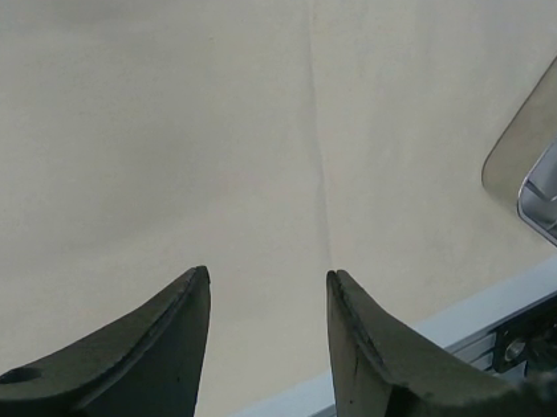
Judging by eye, the point at (389, 265) is 41.3 cm from the camera.
The distance between the lens and the point at (198, 103) is 28.7 cm.
Seen from the camera, the point at (249, 179) lies at a depth of 32.2 cm.
The point at (208, 188) lies at roughly 31.3 cm from the camera.
Between the point at (369, 29) and the point at (378, 221), the one that lies farther from the camera is the point at (378, 221).
The distance separating the point at (208, 188) and the point at (198, 103) is roughly 5.2 cm.
The camera is separated from the point at (44, 274) by 29.0 cm.
